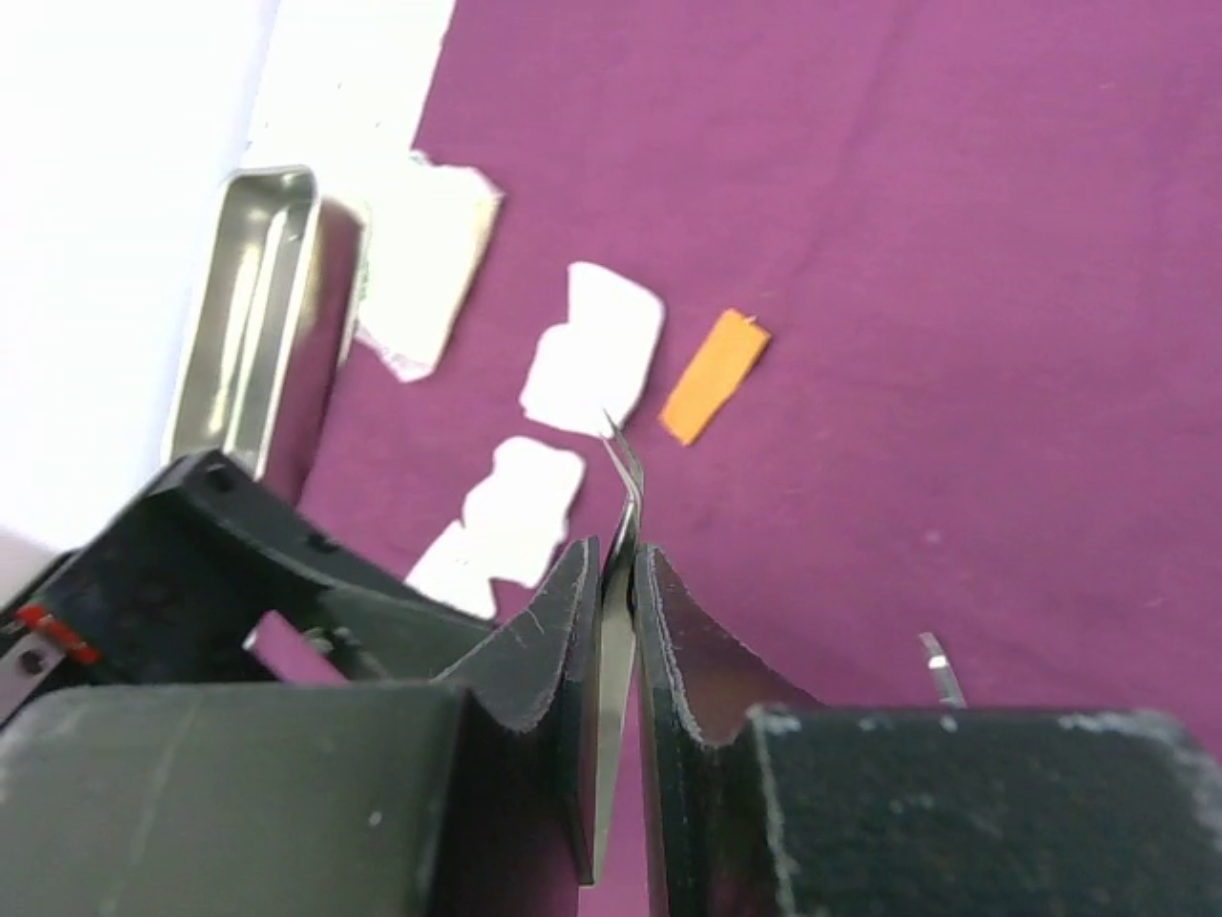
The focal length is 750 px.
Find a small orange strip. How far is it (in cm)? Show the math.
Position in the image: (736, 342)
Opposite edges: (674, 434), (750, 320)
Span in the image = √((750 − 674)² + (434 − 320)²) = 137 px
Actual span ≈ 5.7 cm
Distance from the camera = focal length × actual span ÷ span in the image = 750 × 5.7 ÷ 137 = 31.2 cm
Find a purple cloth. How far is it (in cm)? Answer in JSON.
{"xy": [957, 199], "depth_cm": 26.2}
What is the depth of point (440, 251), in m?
0.410
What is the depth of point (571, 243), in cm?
37.8
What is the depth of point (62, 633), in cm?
17.5
